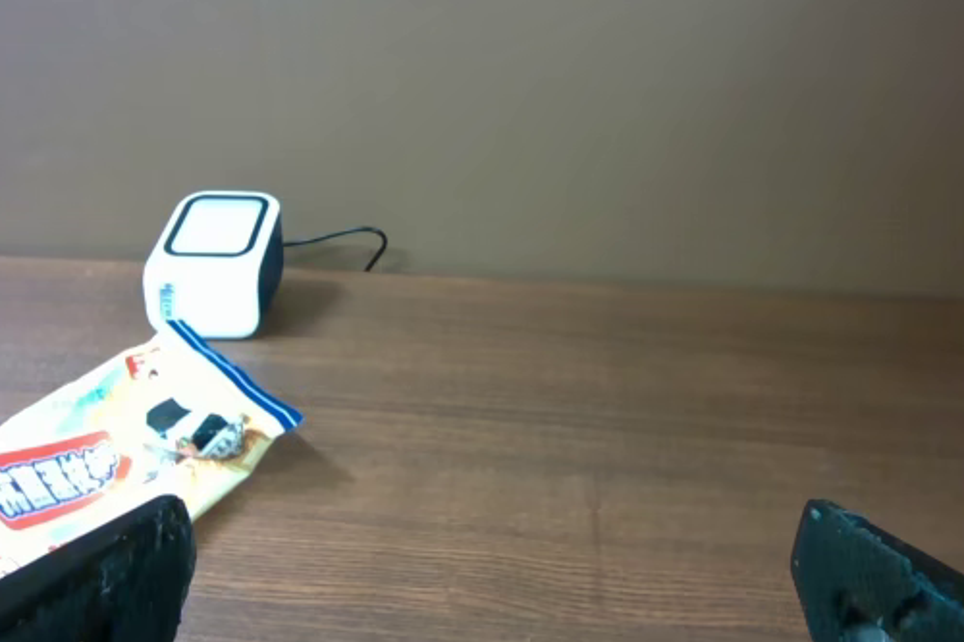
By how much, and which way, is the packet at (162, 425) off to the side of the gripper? 18.1 cm to the left, approximately.
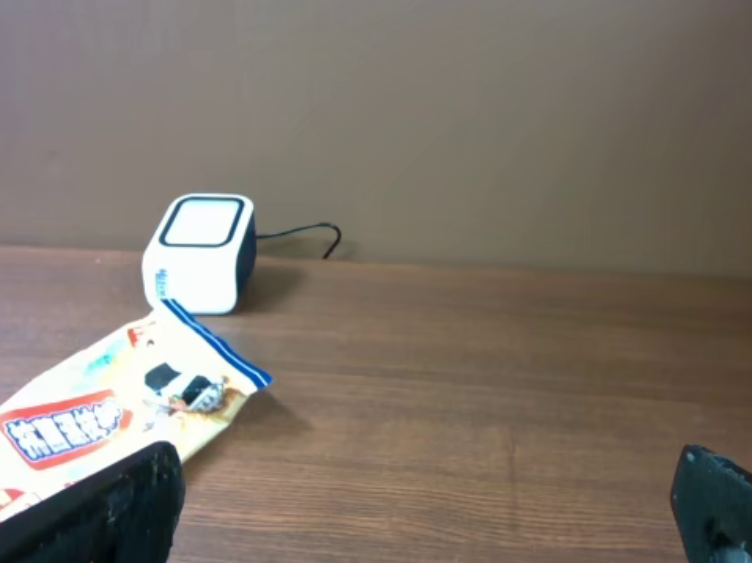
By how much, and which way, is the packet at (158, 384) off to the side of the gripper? 18.1 cm to the left, approximately.
